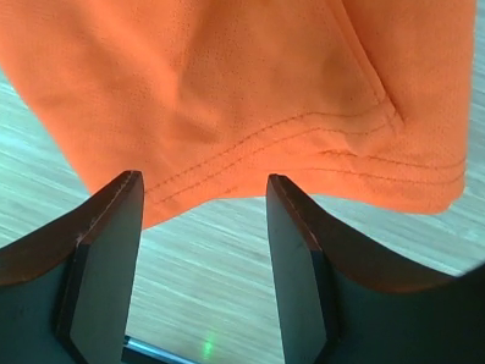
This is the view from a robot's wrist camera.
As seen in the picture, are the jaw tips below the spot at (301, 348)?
No.
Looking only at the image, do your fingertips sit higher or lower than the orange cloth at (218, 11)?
Lower.
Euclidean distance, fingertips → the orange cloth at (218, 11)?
0.05 m.
